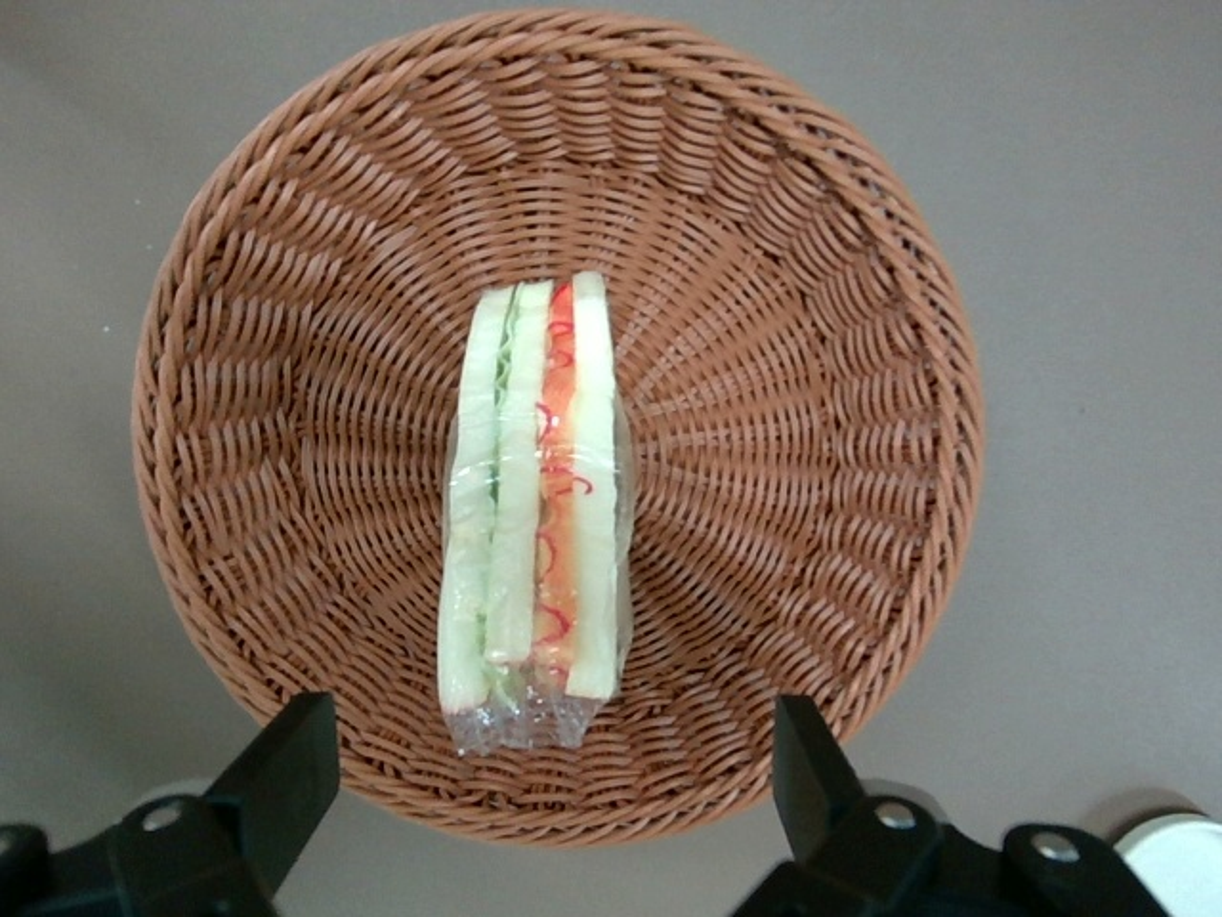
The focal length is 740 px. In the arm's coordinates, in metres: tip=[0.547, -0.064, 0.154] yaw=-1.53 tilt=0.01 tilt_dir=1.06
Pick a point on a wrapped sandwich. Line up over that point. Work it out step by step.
Wrapped sandwich: at (531, 512)
Where the gripper would land: (570, 648)
Offset right in the picture: about -0.012 m
Offset up in the picture: about 0.033 m
Picture right, in the arm's axes = (cos(yaw), sin(yaw)) = (cos(-1.53), sin(-1.53)) = (0.041, -0.999)
Picture up, in the arm's axes = (-sin(yaw), cos(yaw)) = (0.999, 0.041)
Move = offset right * picture right + offset up * picture up = -0.012 * (0.041, -0.999) + 0.033 * (0.999, 0.041) = (0.032, 0.013) m
Target = tip + move = (0.547, -0.064) + (0.032, 0.013) = (0.579, -0.051) m
Length of the move = sqrt(0.032^2 + 0.013^2) = 0.035 m
Lined up to begin with (within 0.02 m)? 0.035 >= 0.02, so no
